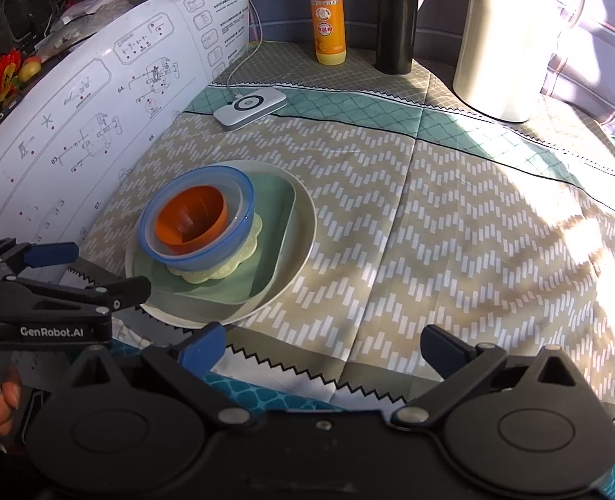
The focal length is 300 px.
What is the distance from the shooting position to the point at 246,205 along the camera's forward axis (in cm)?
23.3

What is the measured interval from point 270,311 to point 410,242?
13.7 cm

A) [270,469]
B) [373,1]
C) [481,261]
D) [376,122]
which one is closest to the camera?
[270,469]

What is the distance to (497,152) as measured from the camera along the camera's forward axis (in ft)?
1.083

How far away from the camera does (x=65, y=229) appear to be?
1.068ft

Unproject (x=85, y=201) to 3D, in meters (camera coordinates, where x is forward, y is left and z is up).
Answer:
(0.346, 0.318, 0.070)

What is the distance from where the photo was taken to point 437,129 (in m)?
0.357

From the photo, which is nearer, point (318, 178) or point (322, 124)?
point (318, 178)

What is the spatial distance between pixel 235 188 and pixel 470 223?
8.93 inches

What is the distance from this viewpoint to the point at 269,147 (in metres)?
0.357

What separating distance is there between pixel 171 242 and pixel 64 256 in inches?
4.23

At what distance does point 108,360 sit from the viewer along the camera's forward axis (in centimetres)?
7.0

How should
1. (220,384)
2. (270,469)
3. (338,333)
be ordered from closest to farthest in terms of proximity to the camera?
(270,469)
(220,384)
(338,333)

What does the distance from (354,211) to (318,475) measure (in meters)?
0.262

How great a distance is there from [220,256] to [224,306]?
0.144ft

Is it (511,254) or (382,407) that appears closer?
(382,407)

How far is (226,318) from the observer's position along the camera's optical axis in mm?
228

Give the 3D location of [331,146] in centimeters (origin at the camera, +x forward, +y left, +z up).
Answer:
(34.9, -2.8, 12.3)

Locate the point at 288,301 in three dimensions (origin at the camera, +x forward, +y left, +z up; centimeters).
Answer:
(23.7, 1.5, -4.1)

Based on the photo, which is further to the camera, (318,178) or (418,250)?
(318,178)

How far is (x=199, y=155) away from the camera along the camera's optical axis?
1.214ft

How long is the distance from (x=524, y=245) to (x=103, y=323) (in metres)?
0.343

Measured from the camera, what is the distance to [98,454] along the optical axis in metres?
0.036
